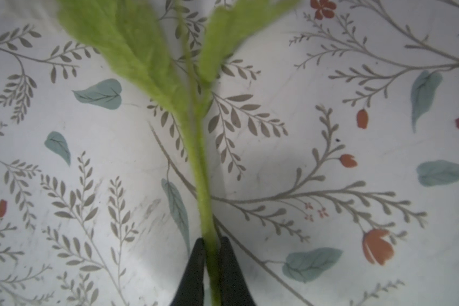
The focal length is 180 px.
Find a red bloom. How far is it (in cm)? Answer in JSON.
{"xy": [325, 6], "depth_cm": 10.7}
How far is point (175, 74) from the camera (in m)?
0.109
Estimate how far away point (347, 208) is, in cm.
9.5
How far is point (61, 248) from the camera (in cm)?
10.3
